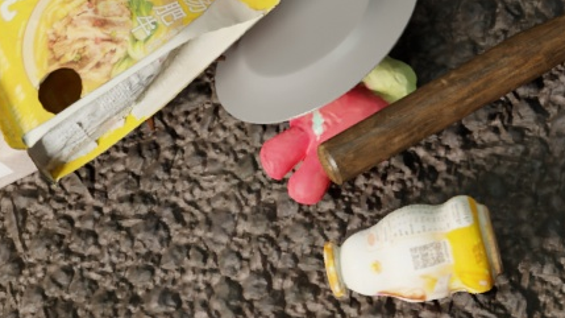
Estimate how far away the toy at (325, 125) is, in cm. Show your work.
Edge pixels: (403, 61), (288, 195)
True size ~ 12.6 cm
Apparent size = sqrt((403 - 288)**2 + (195 - 61)**2) = 177 px
Focal length ~ 1210 px
Depth = focal length * true size / apparent size = 1210 * 12.6 / 177 = 86.1 cm
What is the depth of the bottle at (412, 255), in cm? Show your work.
Edge pixels: (325, 271), (494, 238)
True size ~ 11.1 cm
Apparent size = sqrt((494 - 325)**2 + (271 - 238)**2) = 172 px
Depth = focal length * true size / apparent size = 1210 * 11.1 / 172 = 78.1 cm
